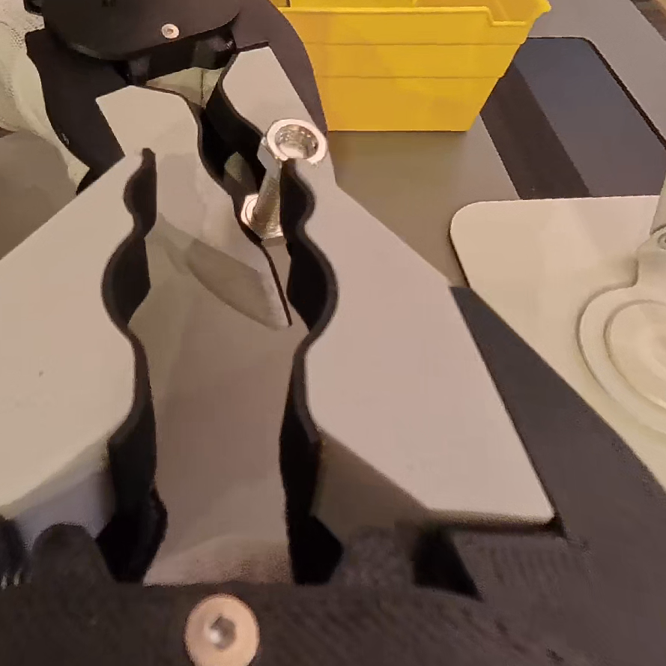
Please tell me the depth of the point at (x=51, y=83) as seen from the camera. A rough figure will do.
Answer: roughly 17 centimeters
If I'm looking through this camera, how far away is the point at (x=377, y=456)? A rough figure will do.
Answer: roughly 7 centimeters
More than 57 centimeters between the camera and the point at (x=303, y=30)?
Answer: no
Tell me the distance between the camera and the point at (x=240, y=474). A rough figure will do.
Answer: roughly 29 centimeters
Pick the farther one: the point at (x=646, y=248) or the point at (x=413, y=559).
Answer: the point at (x=646, y=248)
